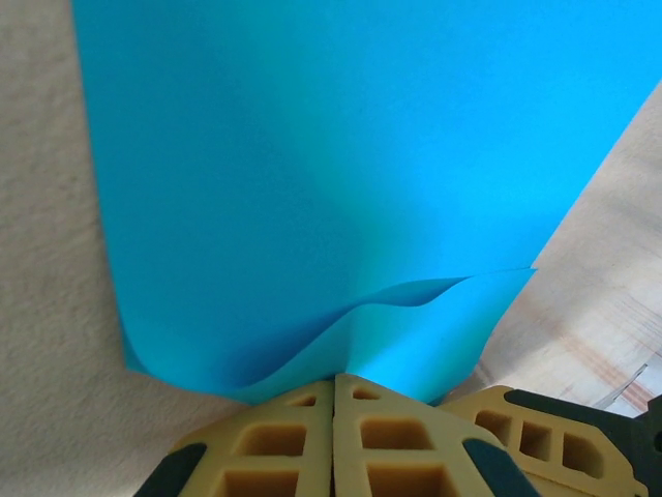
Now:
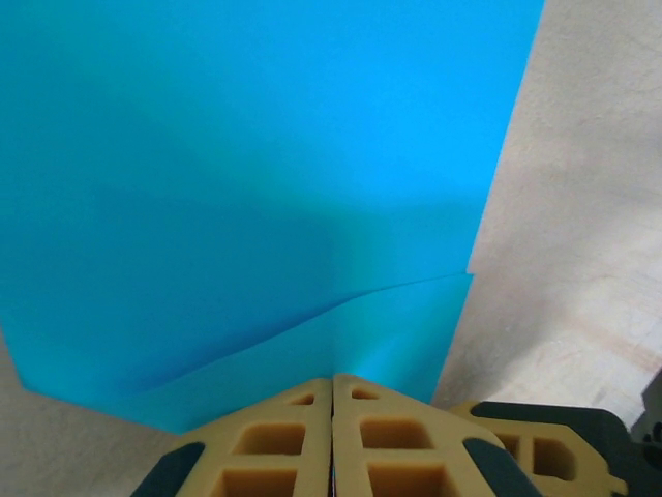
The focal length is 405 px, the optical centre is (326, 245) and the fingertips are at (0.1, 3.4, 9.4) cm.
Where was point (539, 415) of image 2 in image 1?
[570, 412]
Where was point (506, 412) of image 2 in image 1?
[538, 404]
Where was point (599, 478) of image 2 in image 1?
[625, 481]
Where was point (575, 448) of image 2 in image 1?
[603, 450]
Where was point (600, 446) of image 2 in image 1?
[627, 452]
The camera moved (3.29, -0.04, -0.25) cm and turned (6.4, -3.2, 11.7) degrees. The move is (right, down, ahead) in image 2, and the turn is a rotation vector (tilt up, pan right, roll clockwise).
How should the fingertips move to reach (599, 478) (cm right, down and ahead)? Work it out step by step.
Match in image 1: (625, 481)
Lens distortion: small
Corrected for the turn = (625, 481) rotated by (-6.4, 3.2, -11.7) degrees = (737, 481)
Disparity in x = 737 - 599 = 138 px
Pixels from centre = 737 - 326 = 411 px
Depth = (focal length * move right - pixels from centre * move ahead) / disparity = (405 * 3.29 - 411 * (-0.25)) / 138 = (1332.45 - (-102.75)) / 138 = 1435.2 / 138 = 10.4 cm
Right of the camera = (x - centre x) * depth / focal length = (599 - 326) * 10.4 / 405 = 7.0 cm
Down from the camera = (y - centre y) * depth / focal length = (478 - 245) * 10.4 / 405 = 6.0 cm
Offset = (right, down, depth) - fingertips = (7.0, 6.0, 10.4) - (0.1, 3.4, 9.4) = (6.9, 2.6, 1.0) cm
Would the fingertips close on that exact spot? no
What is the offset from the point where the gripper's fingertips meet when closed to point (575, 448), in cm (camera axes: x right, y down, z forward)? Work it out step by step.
Match in image 1: (603, 450)
Lens distortion: small
Corrected for the turn = (603, 450) rotated by (-6.4, 3.2, -11.7) degrees = (701, 450)
Disparity in x = 701 - 575 = 126 px
Pixels from centre = 701 - 326 = 375 px
Depth = (focal length * move right - pixels from centre * move ahead) / disparity = (405 * 3.29 - 375 * (-0.25)) / 126 = (1332.45 - (-93.75)) / 126 = 1426.2 / 126 = 11.3 cm
Right of the camera ~ 7.1 cm
Down from the camera ~ 5.7 cm
Offset = (right, down, depth) - fingertips = (7.1, 5.7, 11.3) - (0.1, 3.4, 9.4) = (7.0, 2.3, 1.9) cm
Would the fingertips close on that exact spot? no
